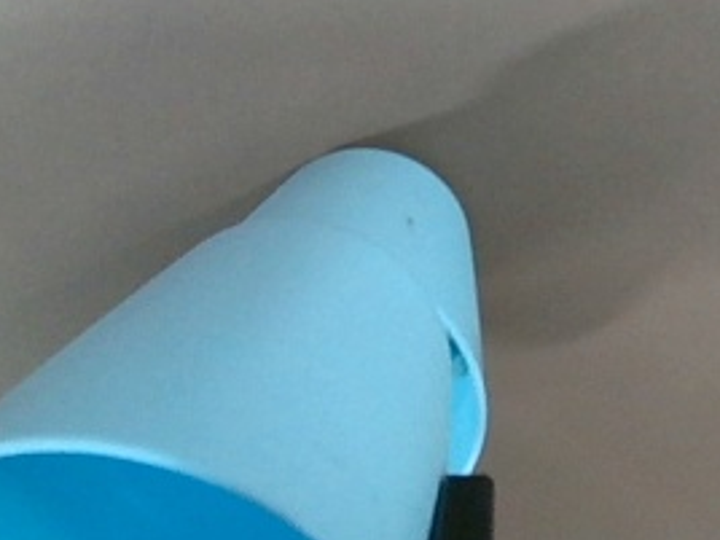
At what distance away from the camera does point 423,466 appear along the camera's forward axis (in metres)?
0.155

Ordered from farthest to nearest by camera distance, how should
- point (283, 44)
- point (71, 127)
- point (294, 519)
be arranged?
point (71, 127), point (283, 44), point (294, 519)

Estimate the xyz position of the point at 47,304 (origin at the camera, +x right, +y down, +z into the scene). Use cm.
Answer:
(-8.9, 0.9, 31.7)

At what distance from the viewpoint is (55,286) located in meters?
0.313

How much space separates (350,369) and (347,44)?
12.8 centimetres

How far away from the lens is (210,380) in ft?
0.450

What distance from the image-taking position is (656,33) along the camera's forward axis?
24.5 centimetres

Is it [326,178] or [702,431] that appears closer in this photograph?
[326,178]

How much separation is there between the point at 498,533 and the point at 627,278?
0.307 feet

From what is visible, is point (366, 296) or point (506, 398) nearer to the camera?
point (366, 296)

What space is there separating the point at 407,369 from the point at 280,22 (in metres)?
0.125

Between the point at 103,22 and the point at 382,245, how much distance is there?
0.114 meters

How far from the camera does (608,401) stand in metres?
0.296

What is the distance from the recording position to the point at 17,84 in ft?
0.937

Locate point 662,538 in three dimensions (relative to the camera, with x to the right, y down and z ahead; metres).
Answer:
(0.091, 0.081, 0.315)

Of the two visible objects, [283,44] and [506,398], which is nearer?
[283,44]

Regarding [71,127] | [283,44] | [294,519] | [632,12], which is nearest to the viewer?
[294,519]

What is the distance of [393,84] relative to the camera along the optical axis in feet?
0.867

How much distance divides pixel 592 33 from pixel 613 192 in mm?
43

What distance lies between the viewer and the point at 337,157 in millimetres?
267

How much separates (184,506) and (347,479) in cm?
7.8

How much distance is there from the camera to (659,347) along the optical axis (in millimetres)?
285

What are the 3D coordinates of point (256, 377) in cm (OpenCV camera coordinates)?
(-1.3, 1.4, 14.1)
